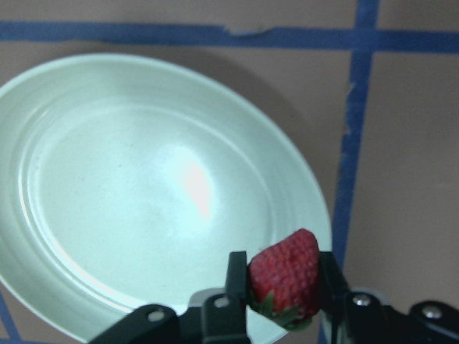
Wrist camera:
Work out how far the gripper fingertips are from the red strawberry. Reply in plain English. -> The red strawberry is located 26 millimetres from the end effector's fingertips.
